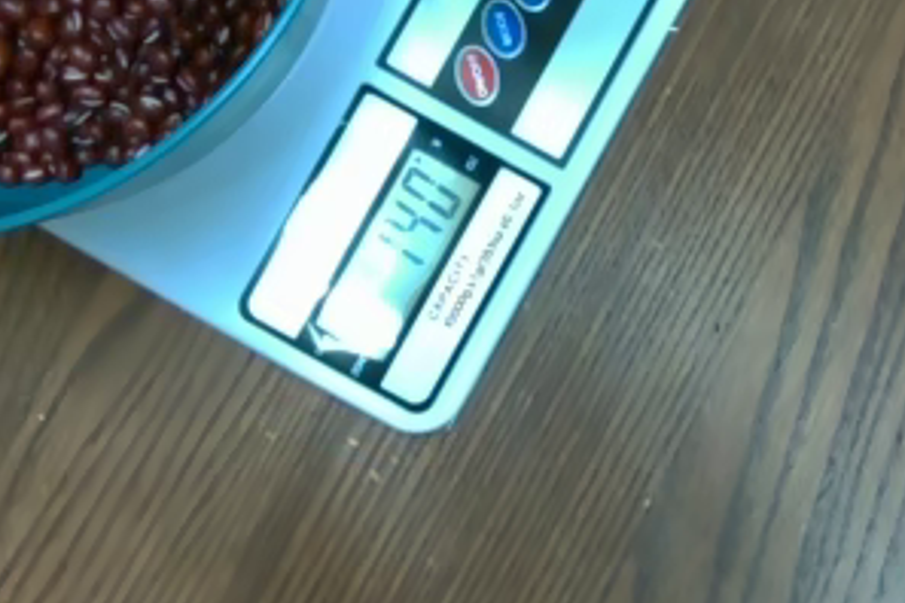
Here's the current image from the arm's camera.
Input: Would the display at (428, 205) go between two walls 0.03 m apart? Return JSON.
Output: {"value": true}
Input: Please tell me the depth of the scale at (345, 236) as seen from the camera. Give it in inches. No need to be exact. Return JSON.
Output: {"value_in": 10}
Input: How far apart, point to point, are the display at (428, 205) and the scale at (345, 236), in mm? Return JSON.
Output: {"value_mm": 22}
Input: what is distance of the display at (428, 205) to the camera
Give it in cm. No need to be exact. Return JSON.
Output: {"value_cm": 25}
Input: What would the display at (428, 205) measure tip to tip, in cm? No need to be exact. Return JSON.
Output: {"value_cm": 5}
